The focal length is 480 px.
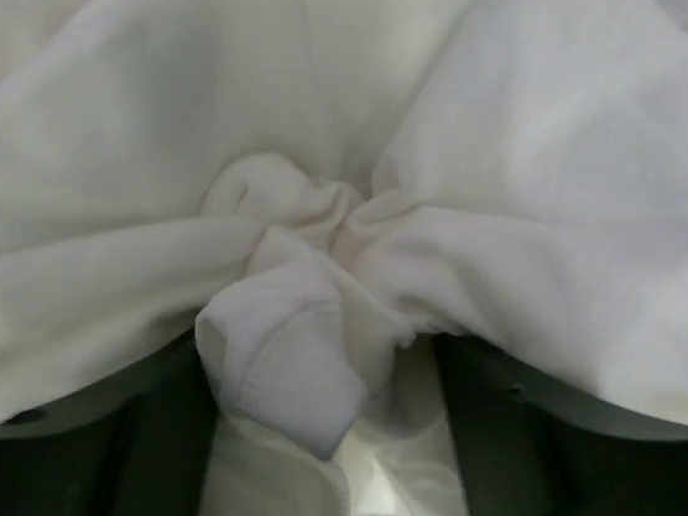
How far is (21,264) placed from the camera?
3.69 inches

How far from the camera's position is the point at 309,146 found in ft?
0.398

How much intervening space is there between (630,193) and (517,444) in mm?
63

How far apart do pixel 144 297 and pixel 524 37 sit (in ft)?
0.332

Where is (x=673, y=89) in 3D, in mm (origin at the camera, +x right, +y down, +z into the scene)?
(75, -38, 109)

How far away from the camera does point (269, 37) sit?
11.0cm

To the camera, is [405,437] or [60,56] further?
[405,437]

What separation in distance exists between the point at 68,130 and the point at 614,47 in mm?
117

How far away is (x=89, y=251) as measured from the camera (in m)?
0.098

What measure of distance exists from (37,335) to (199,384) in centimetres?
3.5

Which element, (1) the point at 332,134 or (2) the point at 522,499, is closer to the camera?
(2) the point at 522,499

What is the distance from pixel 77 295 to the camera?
97mm

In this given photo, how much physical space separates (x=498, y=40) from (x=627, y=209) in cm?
4.7

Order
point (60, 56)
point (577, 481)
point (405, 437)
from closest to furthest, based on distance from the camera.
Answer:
1. point (577, 481)
2. point (60, 56)
3. point (405, 437)

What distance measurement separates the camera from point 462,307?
0.105 meters

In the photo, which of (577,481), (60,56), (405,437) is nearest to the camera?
(577,481)

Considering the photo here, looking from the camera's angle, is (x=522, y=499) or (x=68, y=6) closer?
(x=522, y=499)

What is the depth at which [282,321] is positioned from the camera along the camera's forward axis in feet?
0.308

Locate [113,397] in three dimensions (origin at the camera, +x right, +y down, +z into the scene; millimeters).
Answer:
(-40, 24, 83)

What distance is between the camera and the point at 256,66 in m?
0.111

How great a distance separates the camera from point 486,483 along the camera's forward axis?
3.86 inches

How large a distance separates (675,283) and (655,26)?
0.058 m

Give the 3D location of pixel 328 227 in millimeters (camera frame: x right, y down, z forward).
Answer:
(-4, -7, 117)
